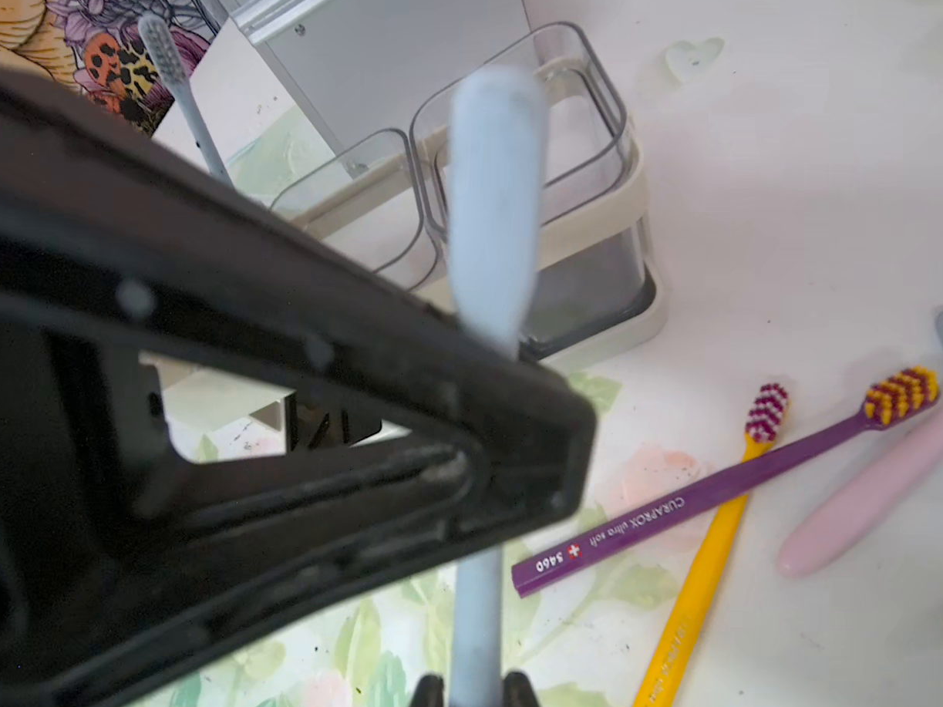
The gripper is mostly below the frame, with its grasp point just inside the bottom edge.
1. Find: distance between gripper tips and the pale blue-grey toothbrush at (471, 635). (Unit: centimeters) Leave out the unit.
2.0
